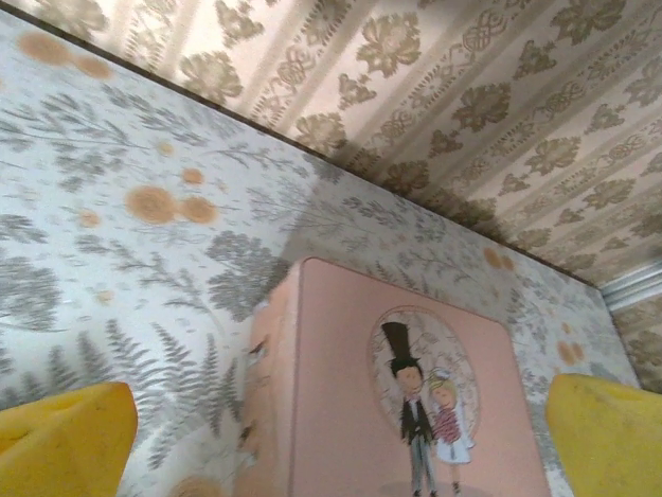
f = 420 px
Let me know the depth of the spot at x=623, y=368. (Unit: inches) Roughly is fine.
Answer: Approximately 29 in.
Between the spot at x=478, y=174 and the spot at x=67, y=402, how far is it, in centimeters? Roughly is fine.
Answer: About 57 cm.
